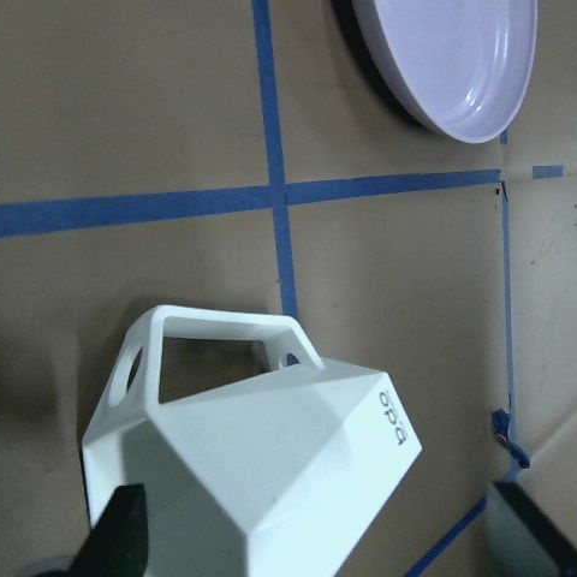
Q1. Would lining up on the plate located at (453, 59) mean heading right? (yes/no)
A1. yes

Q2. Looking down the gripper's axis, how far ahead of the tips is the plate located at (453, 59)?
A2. Estimated 20.2 centimeters.

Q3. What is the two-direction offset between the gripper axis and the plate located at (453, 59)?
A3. It's 9.7 centimeters to the right and 18.0 centimeters up.

